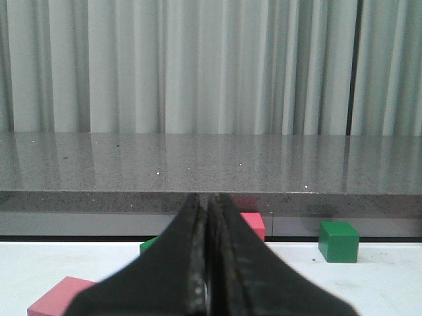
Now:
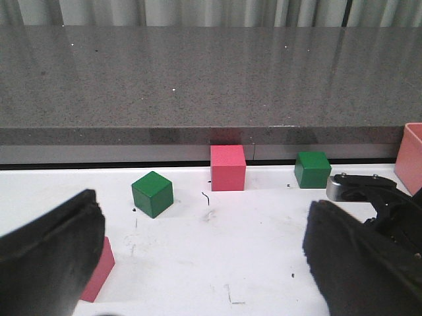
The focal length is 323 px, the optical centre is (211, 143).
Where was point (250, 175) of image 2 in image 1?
hidden
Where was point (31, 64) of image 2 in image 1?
[55, 153]
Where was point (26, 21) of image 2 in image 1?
[57, 130]
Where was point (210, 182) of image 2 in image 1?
hidden
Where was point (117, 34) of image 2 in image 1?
[137, 137]
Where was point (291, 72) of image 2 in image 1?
[303, 159]
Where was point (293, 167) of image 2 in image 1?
[315, 244]
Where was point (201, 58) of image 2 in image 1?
[215, 150]
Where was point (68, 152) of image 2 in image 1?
[76, 221]
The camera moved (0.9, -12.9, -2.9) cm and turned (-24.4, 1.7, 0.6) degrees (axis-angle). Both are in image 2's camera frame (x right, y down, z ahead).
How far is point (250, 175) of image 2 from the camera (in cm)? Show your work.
In image 1: hidden, so can't triangulate
Depth by eye ≈ 62.2 cm
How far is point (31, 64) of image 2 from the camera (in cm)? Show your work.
In image 1: (55, 153)
Lens distortion: small
With the camera's turn undone = (55, 153) rotated by (24.4, -1.7, -0.6) degrees = (29, 9)
Parallax in y = 9 − 64 = -55 px
Pixels from centre = 9 − 143 = -134 px
Depth = (focal length × move down − pixels from centre × move ahead) / parallax = (323 × (-12.9) − (-134) × (-2.9)) / (-55) = (-4166.7 − 388.6) / (-55) = -4555.3 / (-55) = 82.8 cm
